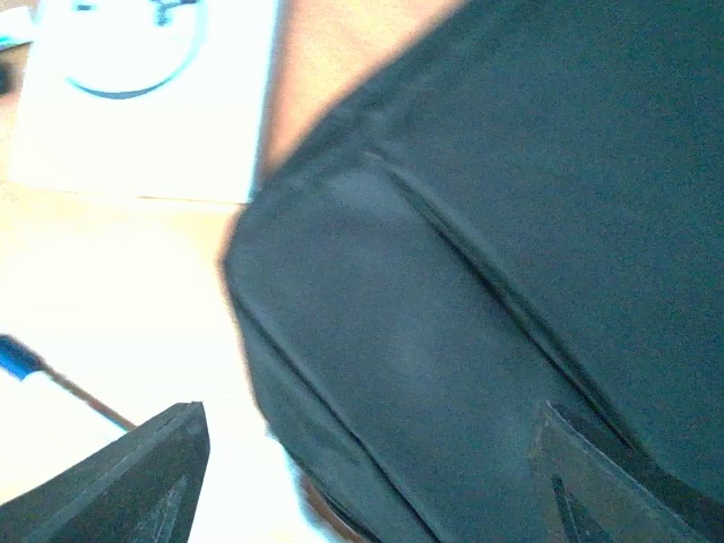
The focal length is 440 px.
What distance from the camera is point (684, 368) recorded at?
0.25 meters

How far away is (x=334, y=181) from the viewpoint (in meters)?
0.28

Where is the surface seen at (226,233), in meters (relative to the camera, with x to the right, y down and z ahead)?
(-0.087, -0.024, 0.283)

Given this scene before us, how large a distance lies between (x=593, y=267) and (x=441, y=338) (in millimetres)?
100

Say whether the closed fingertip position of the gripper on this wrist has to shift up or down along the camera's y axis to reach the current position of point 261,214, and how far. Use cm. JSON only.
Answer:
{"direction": "up", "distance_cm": 6.9}

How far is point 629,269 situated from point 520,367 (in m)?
0.09

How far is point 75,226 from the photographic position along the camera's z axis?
288 mm

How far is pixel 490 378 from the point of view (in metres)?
0.25

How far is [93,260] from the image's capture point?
28.4 cm

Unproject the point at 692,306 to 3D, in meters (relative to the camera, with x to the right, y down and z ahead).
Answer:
(0.193, 0.021, 0.257)

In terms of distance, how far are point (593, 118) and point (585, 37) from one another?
0.06 metres

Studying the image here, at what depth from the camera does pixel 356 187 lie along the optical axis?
275 millimetres

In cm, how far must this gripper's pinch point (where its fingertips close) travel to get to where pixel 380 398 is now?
16.1

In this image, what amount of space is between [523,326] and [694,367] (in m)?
0.10

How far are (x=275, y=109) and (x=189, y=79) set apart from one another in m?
0.06

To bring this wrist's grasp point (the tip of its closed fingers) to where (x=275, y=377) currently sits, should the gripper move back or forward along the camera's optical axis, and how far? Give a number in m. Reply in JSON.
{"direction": "forward", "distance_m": 0.163}

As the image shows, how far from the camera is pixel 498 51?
285 millimetres

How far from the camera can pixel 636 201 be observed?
0.877 feet

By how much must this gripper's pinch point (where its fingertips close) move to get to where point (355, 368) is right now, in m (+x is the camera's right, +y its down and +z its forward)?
(-0.005, 0.022, 0.159)

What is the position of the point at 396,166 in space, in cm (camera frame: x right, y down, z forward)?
(2.1, -6.4, 27.4)

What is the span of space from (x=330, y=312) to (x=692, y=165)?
0.24 metres

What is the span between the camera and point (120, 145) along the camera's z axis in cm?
27.7
